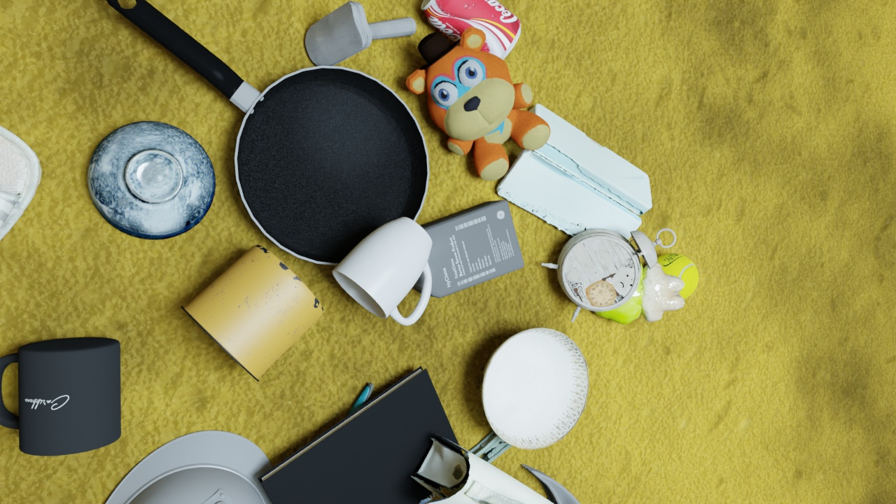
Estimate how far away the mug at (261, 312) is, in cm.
63.2
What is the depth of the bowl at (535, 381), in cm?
77.4
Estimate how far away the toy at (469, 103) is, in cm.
71.7
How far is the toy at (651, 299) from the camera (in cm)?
83.0
